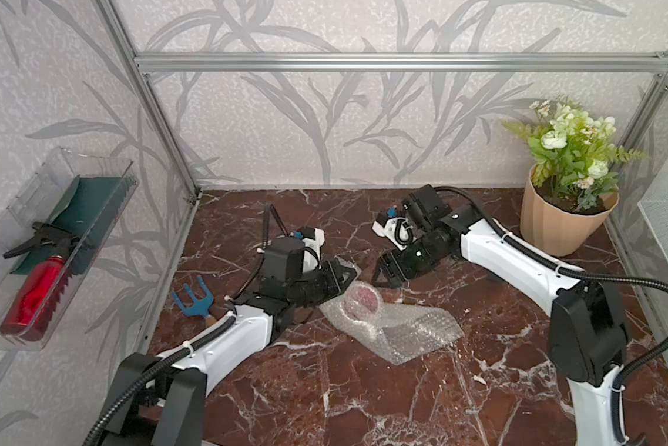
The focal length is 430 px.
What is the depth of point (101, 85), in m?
0.886
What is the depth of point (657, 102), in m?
1.018
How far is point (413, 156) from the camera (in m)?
1.193
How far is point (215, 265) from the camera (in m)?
1.073
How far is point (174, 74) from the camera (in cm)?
99.8
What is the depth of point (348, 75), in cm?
101.1
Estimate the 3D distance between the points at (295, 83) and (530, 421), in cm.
88.6
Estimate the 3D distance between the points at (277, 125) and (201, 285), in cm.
44.0
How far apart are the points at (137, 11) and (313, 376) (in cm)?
83.0
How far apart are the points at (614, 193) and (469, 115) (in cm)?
38.6
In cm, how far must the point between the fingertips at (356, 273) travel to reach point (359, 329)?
11.4
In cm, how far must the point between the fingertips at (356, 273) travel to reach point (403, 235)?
13.1
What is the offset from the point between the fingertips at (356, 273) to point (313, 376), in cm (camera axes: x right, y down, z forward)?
-9.0, 21.2, 1.1
